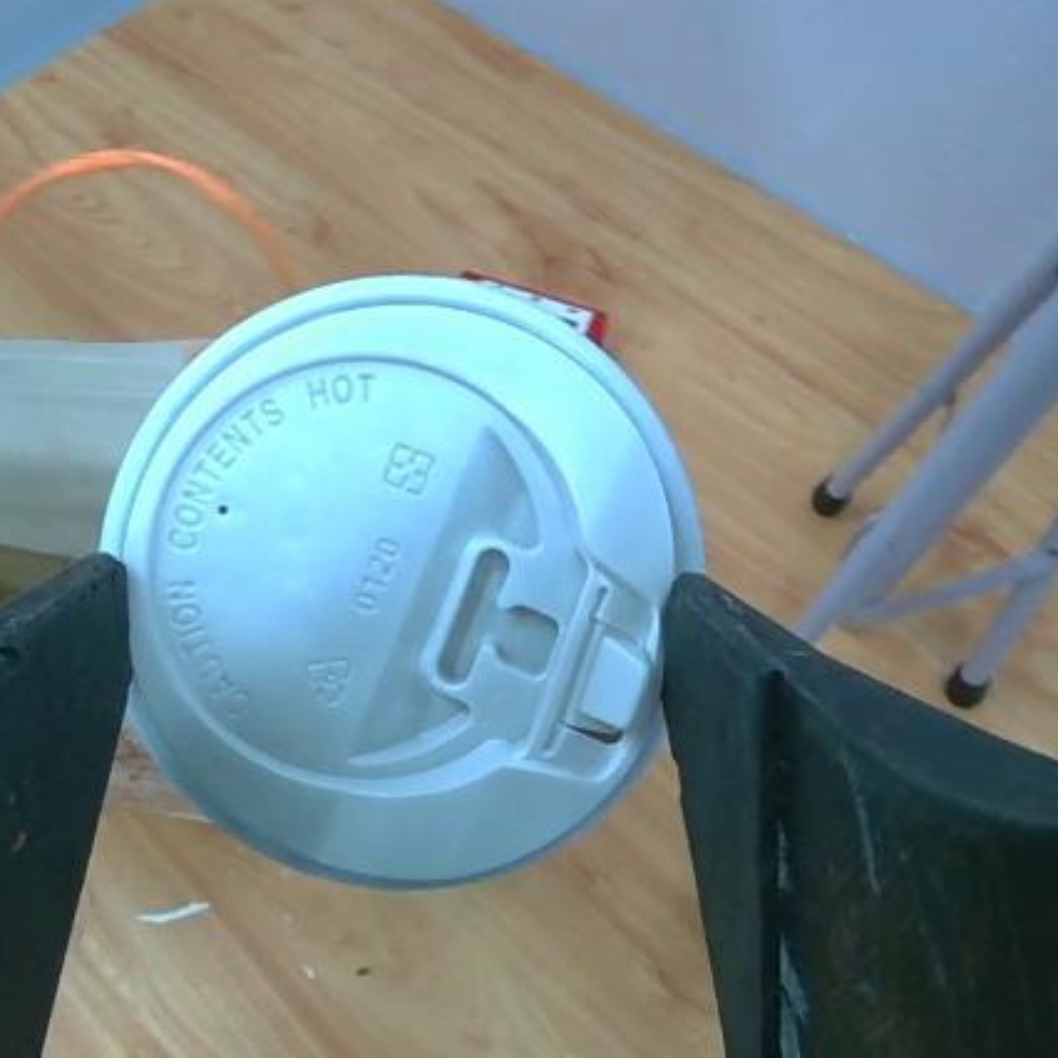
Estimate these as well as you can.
Input: gripper aperture needed for the white lid at x=406, y=535? Answer in a sentence.
Output: That'd be about 8 centimeters.
Input: What is the depth value of the white lid at x=406, y=535? Answer in a sentence.
Output: I'd estimate 15 centimeters.
